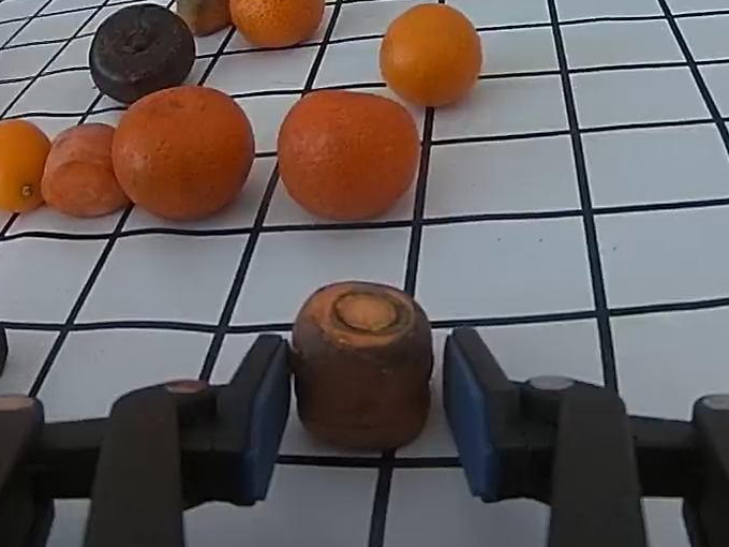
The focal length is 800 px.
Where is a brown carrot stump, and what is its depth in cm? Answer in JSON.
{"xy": [363, 364], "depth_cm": 13.6}
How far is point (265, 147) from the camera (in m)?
0.269
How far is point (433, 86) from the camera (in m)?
0.261
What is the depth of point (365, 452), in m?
0.149
